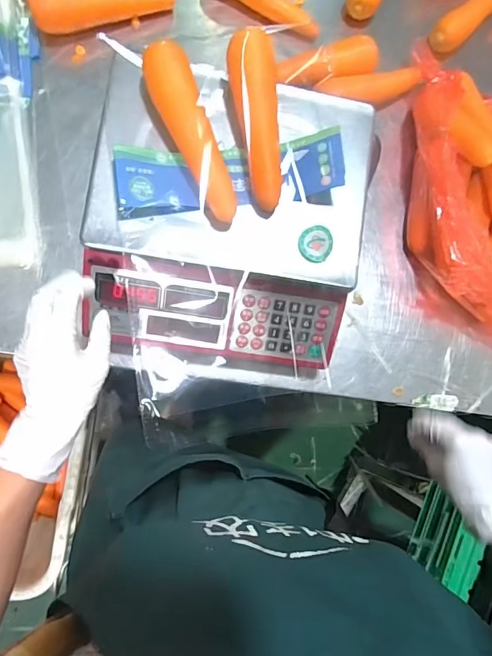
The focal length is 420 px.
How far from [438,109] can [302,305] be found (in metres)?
0.31

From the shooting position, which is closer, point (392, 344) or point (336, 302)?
point (336, 302)

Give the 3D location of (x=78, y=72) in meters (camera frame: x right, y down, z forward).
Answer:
(-0.221, -0.334, 0.575)

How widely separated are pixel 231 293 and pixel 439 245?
0.907 feet

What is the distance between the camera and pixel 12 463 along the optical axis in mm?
345

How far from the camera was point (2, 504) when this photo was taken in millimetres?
330

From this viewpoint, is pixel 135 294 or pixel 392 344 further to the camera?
pixel 392 344

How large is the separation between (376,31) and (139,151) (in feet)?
1.47

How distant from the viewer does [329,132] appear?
1.510 ft

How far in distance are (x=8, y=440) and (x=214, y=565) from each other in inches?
8.67

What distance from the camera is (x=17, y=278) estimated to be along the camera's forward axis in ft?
1.72

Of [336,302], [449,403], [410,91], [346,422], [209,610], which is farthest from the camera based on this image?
[346,422]

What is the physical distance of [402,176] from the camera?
2.041 ft

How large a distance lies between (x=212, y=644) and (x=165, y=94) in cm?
46.4

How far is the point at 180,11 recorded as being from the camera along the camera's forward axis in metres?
0.61

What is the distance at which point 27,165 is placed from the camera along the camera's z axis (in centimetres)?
54.4

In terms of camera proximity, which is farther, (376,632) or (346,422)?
(346,422)

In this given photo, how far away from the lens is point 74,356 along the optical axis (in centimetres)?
35.8

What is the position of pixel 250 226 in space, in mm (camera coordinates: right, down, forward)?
(5, -109, 465)

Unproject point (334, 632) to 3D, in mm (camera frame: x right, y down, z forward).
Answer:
(48, 167, 221)

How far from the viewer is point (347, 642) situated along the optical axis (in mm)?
217

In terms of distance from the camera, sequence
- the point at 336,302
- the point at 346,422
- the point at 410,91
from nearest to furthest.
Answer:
the point at 336,302 → the point at 410,91 → the point at 346,422

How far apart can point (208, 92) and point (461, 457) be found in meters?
0.47
